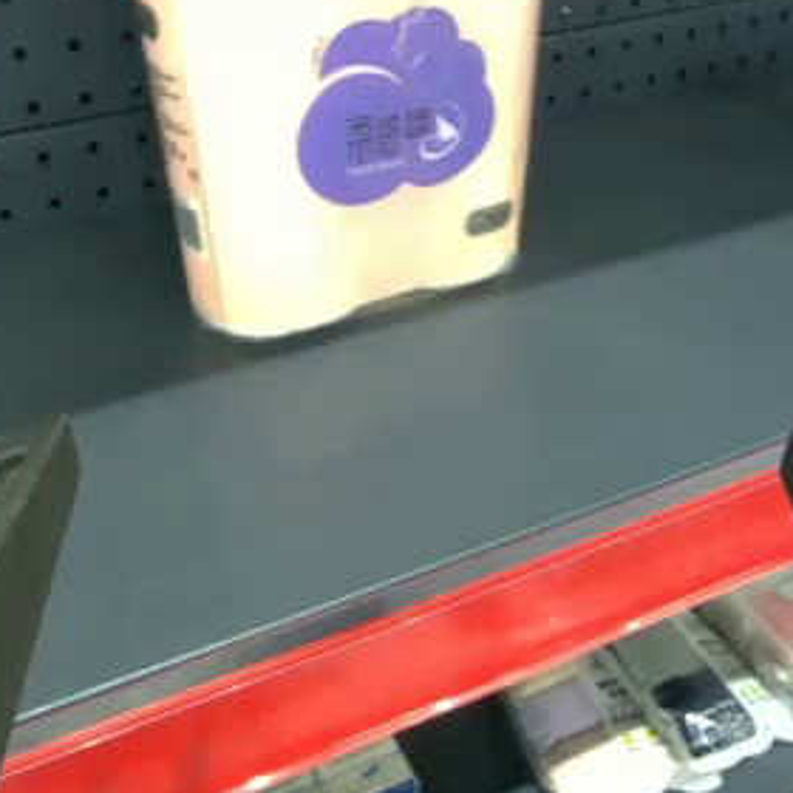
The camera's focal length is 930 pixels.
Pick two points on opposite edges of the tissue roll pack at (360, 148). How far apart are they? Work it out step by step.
Actual span ≈ 15.1 cm
Endpoints: (165, 148), (525, 148)
Span in pixels = 525 - 165 = 360 px
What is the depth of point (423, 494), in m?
0.331
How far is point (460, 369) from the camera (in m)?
0.385
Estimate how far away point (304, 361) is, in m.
0.393
